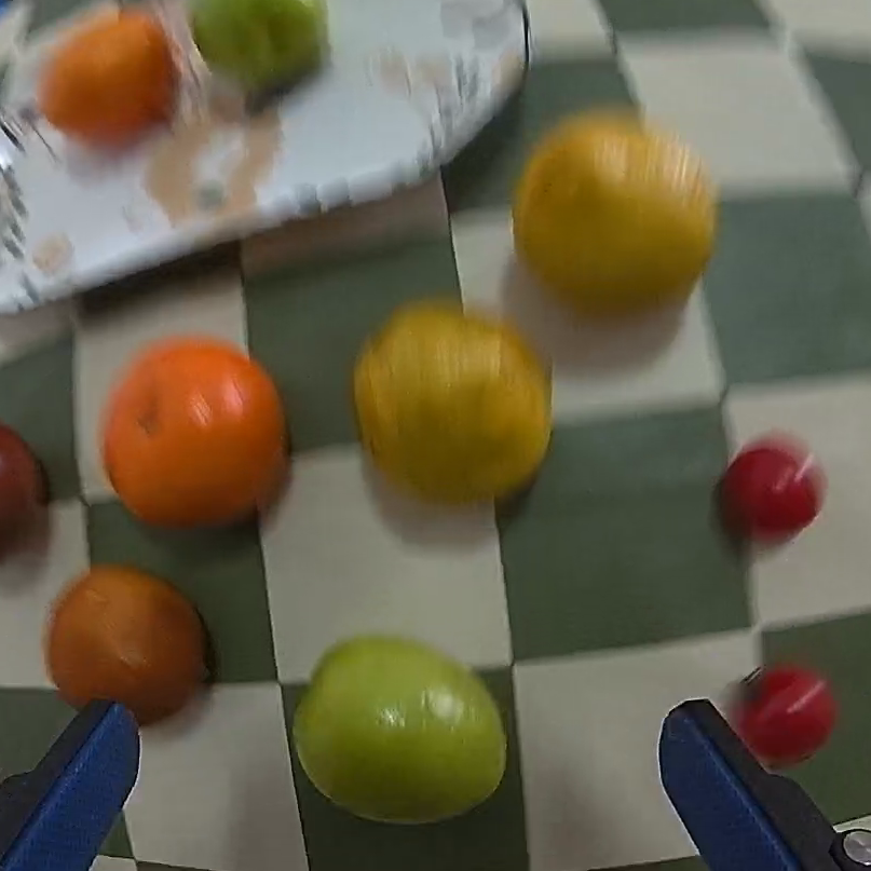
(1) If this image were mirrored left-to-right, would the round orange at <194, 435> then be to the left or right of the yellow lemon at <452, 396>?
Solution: Right.
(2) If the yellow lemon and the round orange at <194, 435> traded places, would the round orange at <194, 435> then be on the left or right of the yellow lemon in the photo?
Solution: Right.
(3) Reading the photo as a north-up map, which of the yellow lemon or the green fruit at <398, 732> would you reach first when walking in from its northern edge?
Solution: The yellow lemon.
